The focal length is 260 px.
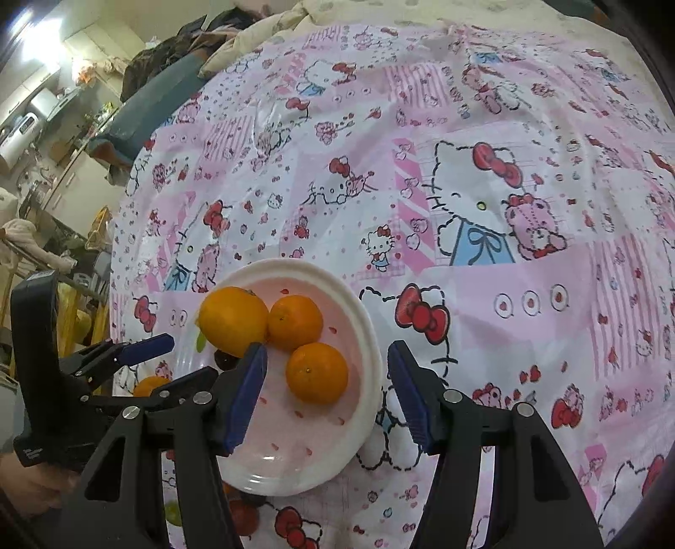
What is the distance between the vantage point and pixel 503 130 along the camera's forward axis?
0.607 feet

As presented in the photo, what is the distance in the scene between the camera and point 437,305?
16.6cm

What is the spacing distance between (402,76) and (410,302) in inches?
12.29

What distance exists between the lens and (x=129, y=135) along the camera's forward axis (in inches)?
12.96

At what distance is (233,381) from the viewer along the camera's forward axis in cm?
8.5

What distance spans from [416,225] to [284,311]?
0.124 metres

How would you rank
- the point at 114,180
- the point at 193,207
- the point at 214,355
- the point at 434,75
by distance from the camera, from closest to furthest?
the point at 214,355 → the point at 434,75 → the point at 193,207 → the point at 114,180

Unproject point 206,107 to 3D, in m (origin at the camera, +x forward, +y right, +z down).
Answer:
(0.388, -0.238, -0.340)

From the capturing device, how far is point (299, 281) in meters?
0.216

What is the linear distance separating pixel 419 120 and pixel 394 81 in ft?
0.310

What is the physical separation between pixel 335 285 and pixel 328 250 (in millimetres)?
44

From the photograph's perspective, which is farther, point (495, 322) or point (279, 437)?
point (279, 437)

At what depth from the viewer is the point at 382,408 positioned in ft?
0.511

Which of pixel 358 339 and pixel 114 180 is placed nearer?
pixel 358 339

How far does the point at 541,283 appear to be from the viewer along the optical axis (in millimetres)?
136

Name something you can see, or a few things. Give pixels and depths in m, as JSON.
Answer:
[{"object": "small mandarin", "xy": [317, 373], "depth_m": 0.164}]

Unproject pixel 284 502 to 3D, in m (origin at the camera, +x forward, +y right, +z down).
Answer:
(0.153, -0.034, 0.180)

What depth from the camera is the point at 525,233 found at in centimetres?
15.3
